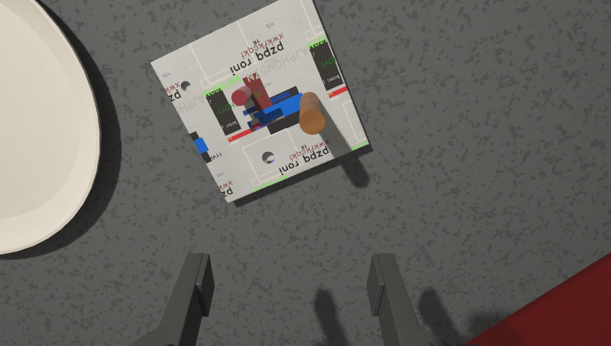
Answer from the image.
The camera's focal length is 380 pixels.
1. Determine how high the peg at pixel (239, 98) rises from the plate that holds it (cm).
2.1 centimeters
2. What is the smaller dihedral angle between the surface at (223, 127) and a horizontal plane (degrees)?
0 degrees
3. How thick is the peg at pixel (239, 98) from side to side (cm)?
0.9 centimeters
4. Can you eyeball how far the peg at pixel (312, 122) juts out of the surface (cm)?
6.9 centimeters
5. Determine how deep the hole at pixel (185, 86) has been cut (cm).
0.5 centimeters
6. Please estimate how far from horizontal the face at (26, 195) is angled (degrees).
0 degrees
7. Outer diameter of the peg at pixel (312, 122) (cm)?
1.2 centimeters
